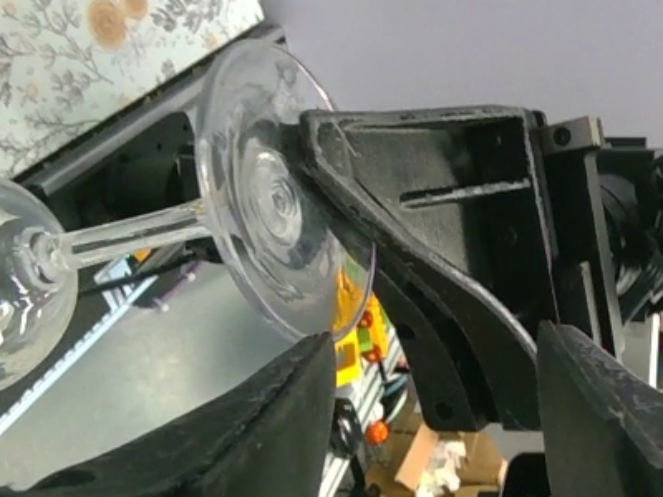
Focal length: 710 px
The distance between the lens and point (88,471) is 0.073 meters.
When point (264,453) and point (348,176) are compared by camera distance, the farther is point (348,176).
Between point (459,62) and point (496,72), the distance is 0.042 meters.
The z-distance from the camera to point (405,70) is 0.808 meters.
